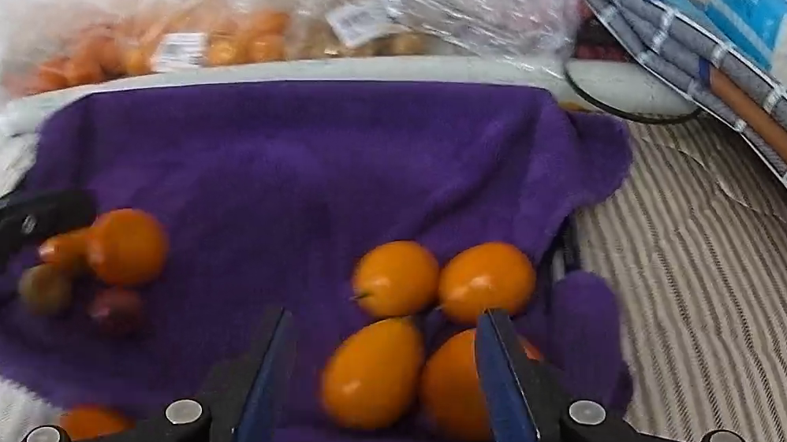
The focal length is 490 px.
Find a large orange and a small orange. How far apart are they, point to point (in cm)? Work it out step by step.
Large orange: pixel (486, 276), depth ≈ 17.7 cm
Small orange: pixel (128, 244), depth ≈ 21.6 cm
Gap across the image ≈ 16.4 cm
Depth gap = 21.6 - 17.7 = 3.9 cm
Straight-line distance = √(gap across the image² + depth gap²) = √(16.4² + 3.9²) = 16.9 cm
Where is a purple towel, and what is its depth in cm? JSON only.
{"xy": [272, 183], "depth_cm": 26.8}
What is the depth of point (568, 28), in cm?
27.0
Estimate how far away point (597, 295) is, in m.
0.164
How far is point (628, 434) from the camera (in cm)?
6.8
